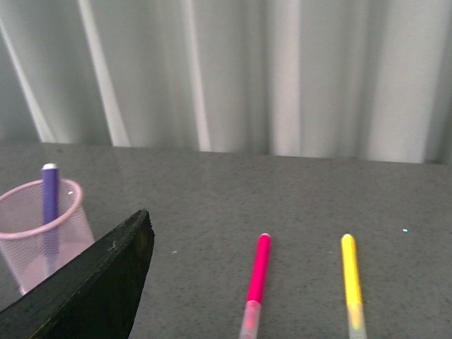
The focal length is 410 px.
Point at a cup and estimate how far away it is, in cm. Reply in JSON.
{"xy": [37, 241], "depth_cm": 35.1}
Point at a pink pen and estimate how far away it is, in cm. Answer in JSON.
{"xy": [256, 275], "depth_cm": 41.7}
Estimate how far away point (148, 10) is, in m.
0.578
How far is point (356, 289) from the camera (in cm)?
39.5
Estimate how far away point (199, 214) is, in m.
0.520
